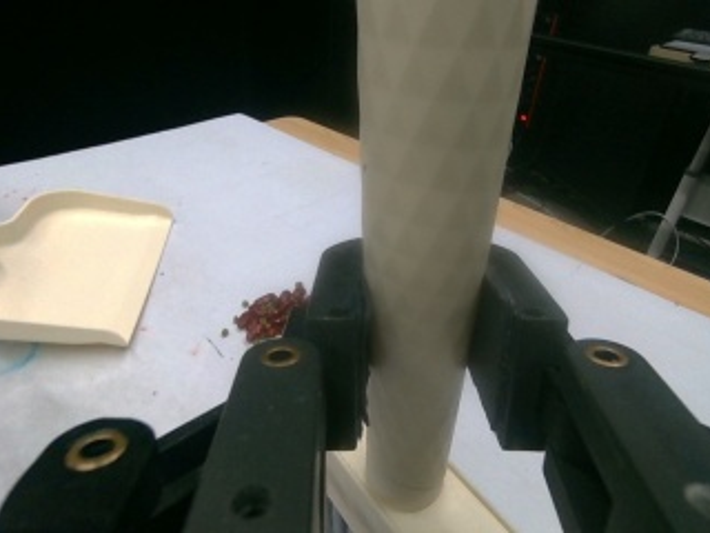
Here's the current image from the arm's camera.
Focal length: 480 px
Q1. Report the depth value at the textured handle near (440, 223). I need it in inches. Number only.
A1. 2.8

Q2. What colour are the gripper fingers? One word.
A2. Black

Q3. Tell me if point (342, 352) is farther away than the dustpan near (61, 267).
A3. No

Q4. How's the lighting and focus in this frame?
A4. The table is well lit against a very dark background, and the image is a bit soft and grainy.

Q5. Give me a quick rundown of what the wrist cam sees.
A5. A dark two-jaw gripper is holding an upright, pale cylindrical handle with a faceted texture. Behind it is a white-covered table with a cream dustpan on the left and a small pile of reddish bits near the middle. The background is mostly dark, with some equipment on the right.

